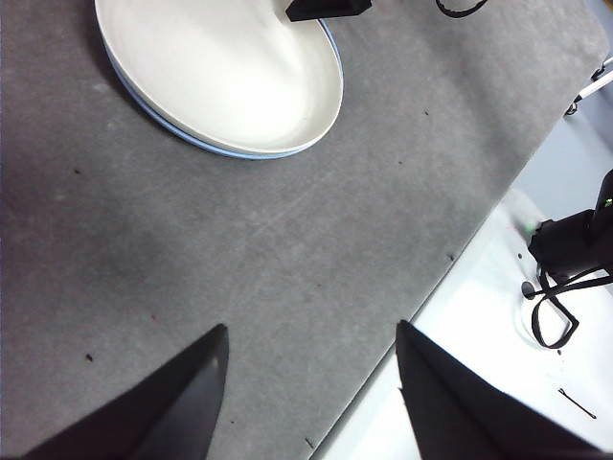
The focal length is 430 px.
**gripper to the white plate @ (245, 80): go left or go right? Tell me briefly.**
To reach the white plate @ (245, 80), the hand has to go left.

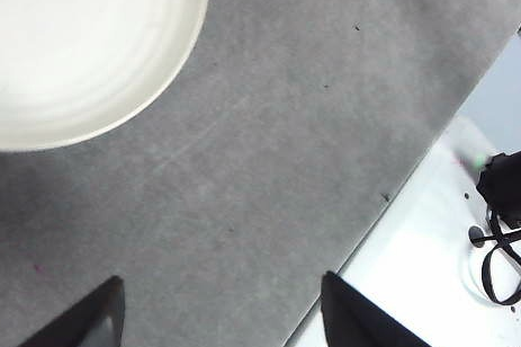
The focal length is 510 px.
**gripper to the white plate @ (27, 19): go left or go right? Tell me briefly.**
To reach the white plate @ (27, 19), the hand has to go left.

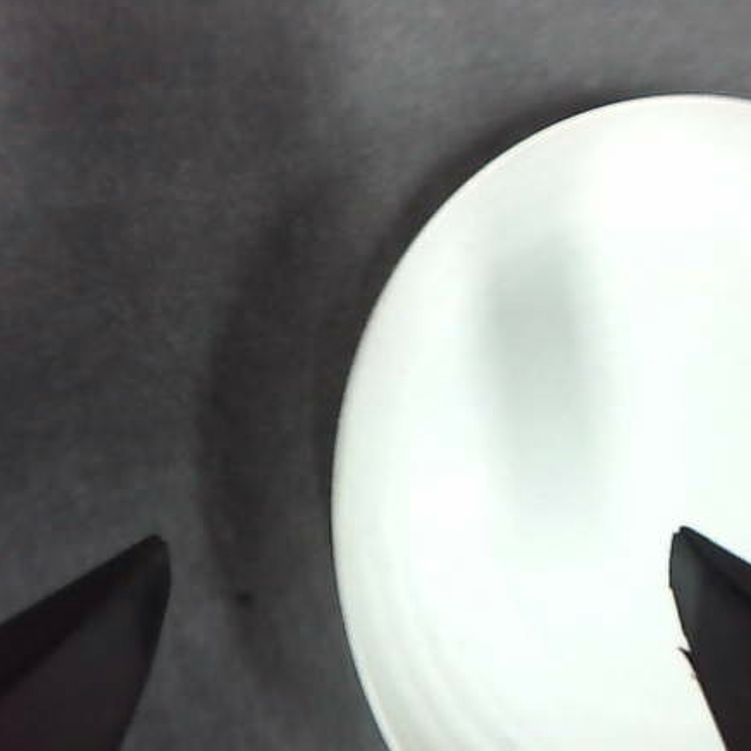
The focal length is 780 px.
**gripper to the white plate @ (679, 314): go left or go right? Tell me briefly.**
To reach the white plate @ (679, 314), the hand has to go right.

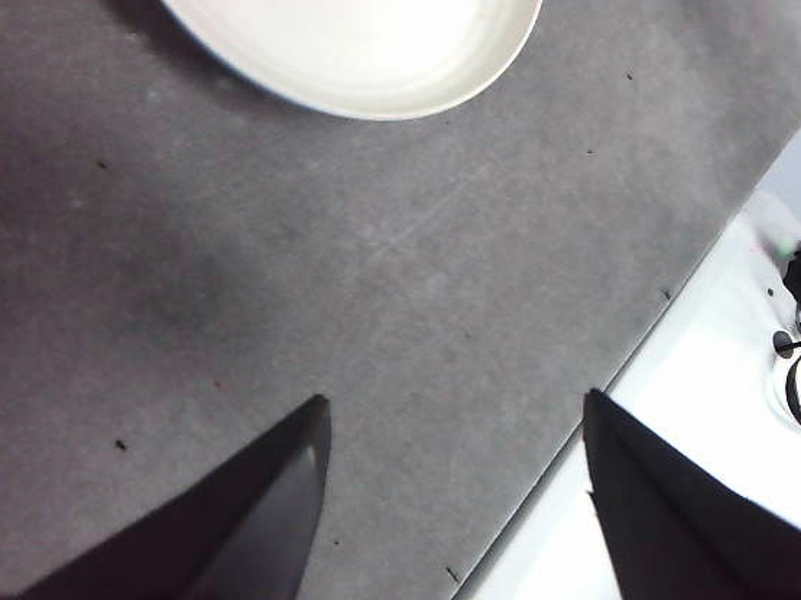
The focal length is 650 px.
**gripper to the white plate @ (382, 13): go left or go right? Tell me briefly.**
To reach the white plate @ (382, 13), the hand has to go left.

